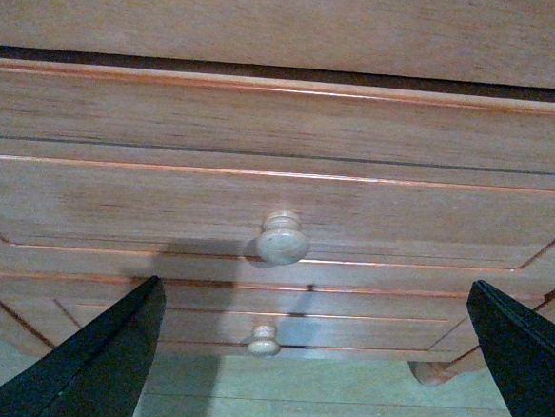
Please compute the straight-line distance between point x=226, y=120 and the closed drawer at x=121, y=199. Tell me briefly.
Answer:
Roughly 6.3 cm in a straight line.
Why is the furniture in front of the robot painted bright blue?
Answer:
It isn't bright blue; it has a brownish, pinkish wood finish.
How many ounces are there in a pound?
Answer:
There are 16 ounces in a pound.
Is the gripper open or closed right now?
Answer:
It's open.
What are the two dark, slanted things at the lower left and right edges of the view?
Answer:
The gripper's fingers.
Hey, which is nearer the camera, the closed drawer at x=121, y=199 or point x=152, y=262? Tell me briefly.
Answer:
Looks like the closed drawer at x=121, y=199.
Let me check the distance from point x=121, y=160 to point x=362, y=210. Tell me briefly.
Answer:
9.8 cm or so.
